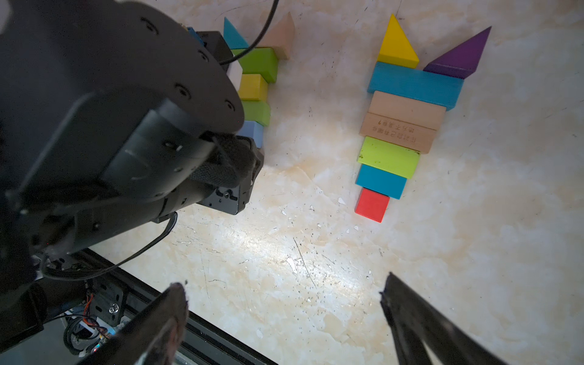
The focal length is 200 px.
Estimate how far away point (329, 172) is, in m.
0.27
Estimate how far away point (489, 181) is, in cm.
22.2
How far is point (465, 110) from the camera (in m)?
0.23
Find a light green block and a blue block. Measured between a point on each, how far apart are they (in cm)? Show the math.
Light green block: at (386, 156), depth ≈ 23.4 cm
Blue block: at (402, 81), depth ≈ 22.8 cm
Difference in the image plane ≈ 7.9 cm
Depth difference = 23.4 - 22.8 = 0.6 cm
Straight-line distance = sqrt(difference in the image plane^2 + depth difference^2) = sqrt(7.9^2 + 0.6^2) = 7.9 cm
